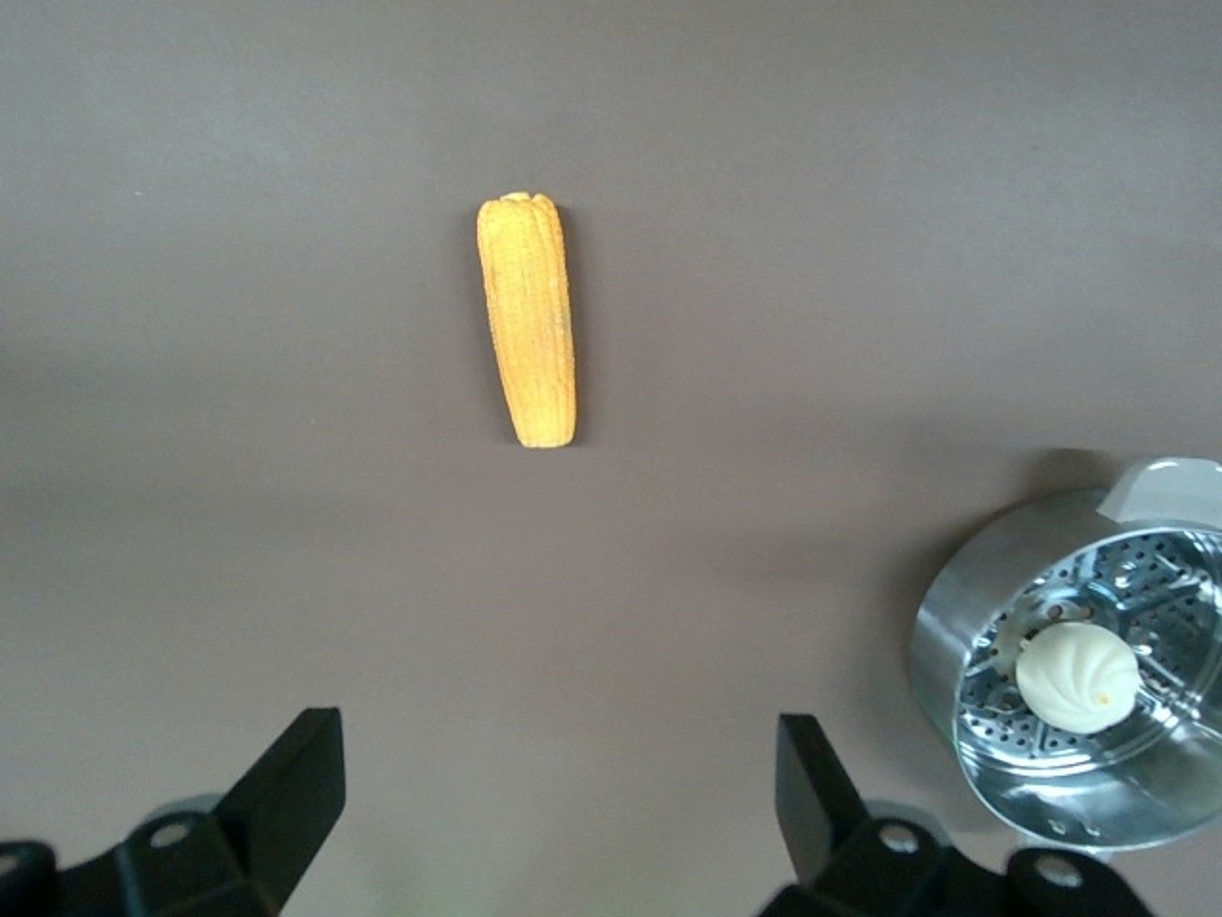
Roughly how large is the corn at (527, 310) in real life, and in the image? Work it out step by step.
True size ≈ 15.3 cm
Edges: (514, 193), (543, 446)
Size in pixels = √((543 − 514)² + (446 − 193)²) = 255 px
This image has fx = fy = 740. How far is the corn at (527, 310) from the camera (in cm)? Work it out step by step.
Depth = focal length × true size ÷ size in pixels = 740 × 15.3 ÷ 255 = 44.4 cm
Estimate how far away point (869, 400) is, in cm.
49.7
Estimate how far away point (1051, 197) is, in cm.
46.1
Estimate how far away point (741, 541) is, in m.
0.526
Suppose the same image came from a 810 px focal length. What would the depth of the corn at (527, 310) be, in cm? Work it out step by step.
Depth = focal length × true size ÷ size in pixels = 810 × 15.3 ÷ 255 = 48.6 cm
